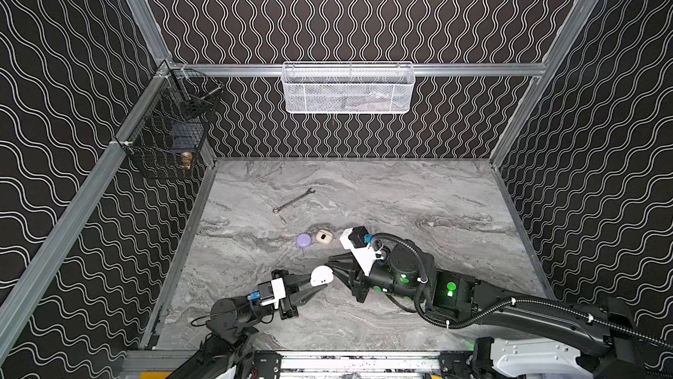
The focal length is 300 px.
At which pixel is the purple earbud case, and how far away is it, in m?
(303, 239), 0.980 m
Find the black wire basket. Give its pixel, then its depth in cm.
(171, 135), 92.7 cm
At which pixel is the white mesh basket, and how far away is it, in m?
(355, 87), 1.036 m
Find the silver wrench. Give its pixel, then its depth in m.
(275, 210), 1.069 m
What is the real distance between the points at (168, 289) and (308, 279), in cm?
58.8
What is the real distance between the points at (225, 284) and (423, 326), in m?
0.593
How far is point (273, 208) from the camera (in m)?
1.075
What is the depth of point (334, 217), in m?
1.059
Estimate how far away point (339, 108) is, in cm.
92.1
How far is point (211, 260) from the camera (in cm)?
95.3
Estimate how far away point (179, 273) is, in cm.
93.9
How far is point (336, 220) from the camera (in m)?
1.053
